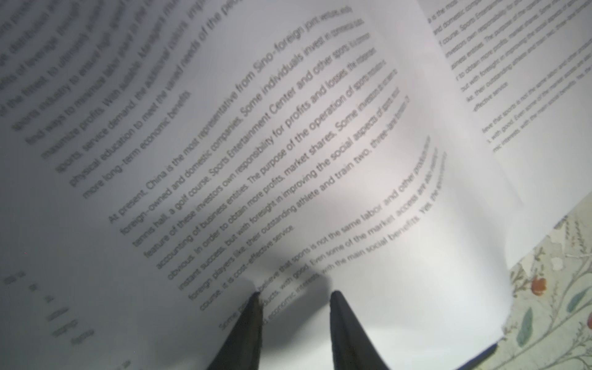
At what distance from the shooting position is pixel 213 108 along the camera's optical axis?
0.264ft

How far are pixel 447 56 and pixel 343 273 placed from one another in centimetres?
11.7

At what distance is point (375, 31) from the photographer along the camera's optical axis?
95 mm

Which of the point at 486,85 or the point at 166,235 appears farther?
the point at 486,85

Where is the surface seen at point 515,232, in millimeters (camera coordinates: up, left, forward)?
(-26, -131, 124)

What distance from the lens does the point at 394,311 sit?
10.3 centimetres

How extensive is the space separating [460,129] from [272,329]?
0.136 meters

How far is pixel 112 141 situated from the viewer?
0.262ft

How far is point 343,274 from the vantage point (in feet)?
0.321

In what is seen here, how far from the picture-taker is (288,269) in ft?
0.310

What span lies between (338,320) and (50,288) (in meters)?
0.111

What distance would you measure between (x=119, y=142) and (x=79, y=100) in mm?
19

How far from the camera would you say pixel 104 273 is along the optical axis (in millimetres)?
83

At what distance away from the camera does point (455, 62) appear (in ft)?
0.362

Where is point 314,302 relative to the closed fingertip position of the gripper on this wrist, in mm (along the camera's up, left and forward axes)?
(-1, -10, 4)

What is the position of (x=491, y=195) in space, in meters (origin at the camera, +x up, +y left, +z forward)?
(-0.005, -0.113, 0.119)

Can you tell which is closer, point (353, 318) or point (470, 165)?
point (353, 318)

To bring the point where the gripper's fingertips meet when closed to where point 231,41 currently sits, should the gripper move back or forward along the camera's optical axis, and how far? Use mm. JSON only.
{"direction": "back", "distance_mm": 17}

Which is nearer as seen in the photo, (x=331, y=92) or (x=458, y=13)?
(x=331, y=92)

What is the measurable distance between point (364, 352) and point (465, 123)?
0.387 feet

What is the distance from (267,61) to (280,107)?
16 mm

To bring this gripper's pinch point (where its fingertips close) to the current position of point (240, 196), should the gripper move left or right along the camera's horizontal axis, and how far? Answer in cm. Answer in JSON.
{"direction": "left", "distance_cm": 2.3}

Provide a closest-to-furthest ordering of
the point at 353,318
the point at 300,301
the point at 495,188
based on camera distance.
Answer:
the point at 353,318
the point at 300,301
the point at 495,188

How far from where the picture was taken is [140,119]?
0.080m

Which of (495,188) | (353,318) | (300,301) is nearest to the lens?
(353,318)

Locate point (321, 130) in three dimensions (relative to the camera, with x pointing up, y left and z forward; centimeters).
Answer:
(2.0, -1.0, 8.4)

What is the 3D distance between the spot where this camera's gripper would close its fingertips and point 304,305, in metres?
0.006
